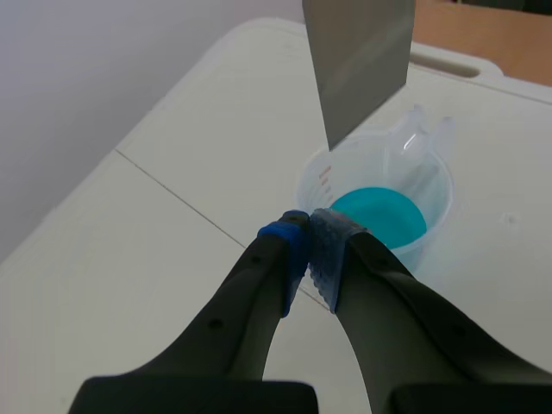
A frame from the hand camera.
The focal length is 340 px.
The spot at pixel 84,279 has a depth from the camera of 35.6 cm.
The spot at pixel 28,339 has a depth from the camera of 34.1 cm.
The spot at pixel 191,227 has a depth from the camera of 34.6 cm.
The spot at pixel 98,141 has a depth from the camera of 54.4 cm.
